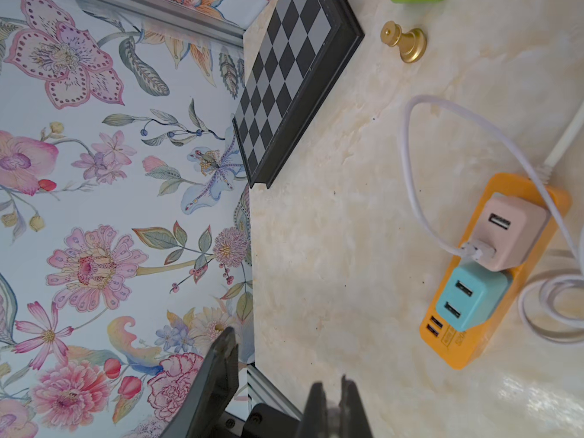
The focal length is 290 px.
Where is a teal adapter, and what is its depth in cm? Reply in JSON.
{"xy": [473, 298], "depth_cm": 19.3}
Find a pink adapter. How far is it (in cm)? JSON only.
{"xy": [511, 231], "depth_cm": 17.4}
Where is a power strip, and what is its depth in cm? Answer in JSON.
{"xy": [473, 343], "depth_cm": 24.0}
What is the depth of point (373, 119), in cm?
35.0
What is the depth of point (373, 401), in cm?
38.4
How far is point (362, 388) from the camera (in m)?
0.400
